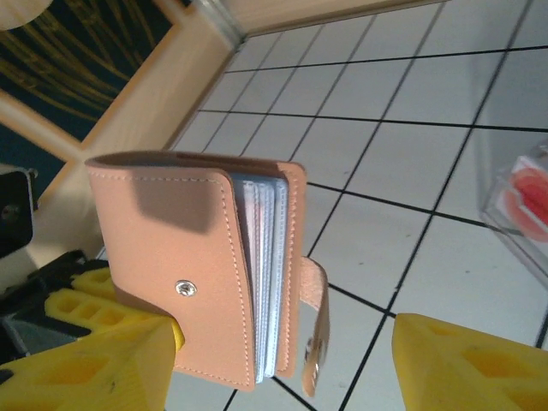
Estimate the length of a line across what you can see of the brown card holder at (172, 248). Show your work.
Actual span ≈ 10.2 cm
Opposite edges: (192, 154), (240, 389)
Span in pixels = sqrt((240 - 192)^2 + (389 - 154)^2) = 240 px
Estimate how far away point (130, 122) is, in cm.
67.7
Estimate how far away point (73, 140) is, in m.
0.616
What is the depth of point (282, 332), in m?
0.146
